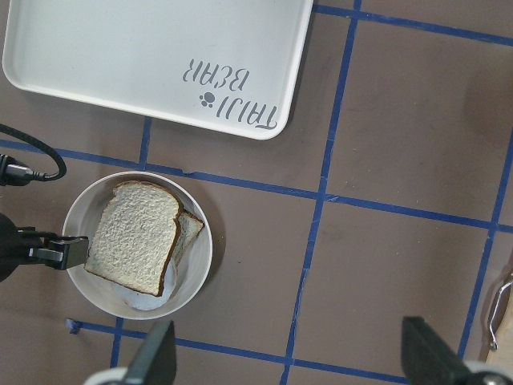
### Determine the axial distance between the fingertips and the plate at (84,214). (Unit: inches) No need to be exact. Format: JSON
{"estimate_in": 13}

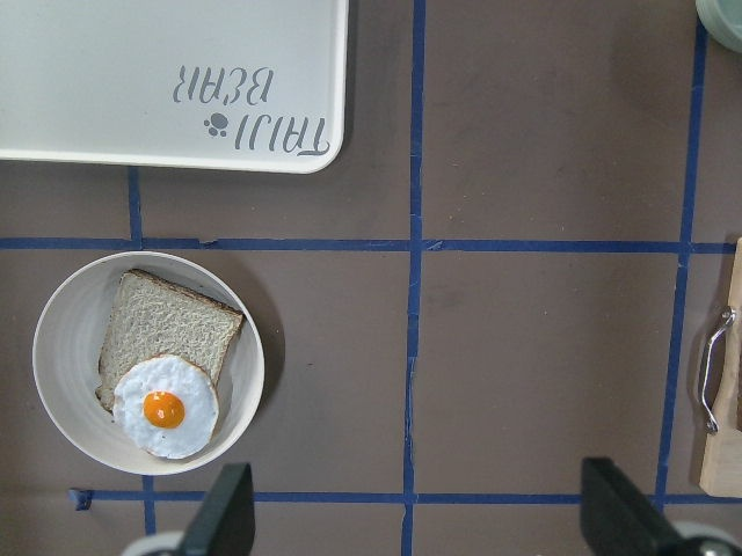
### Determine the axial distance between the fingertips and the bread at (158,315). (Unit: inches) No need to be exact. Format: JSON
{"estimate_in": 12}

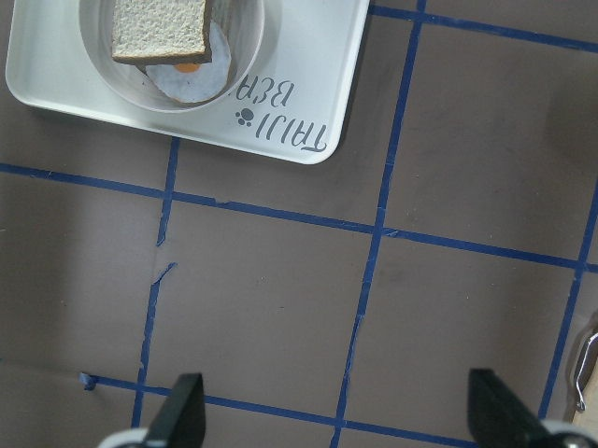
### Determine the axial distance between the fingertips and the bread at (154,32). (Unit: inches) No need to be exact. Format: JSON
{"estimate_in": 11}

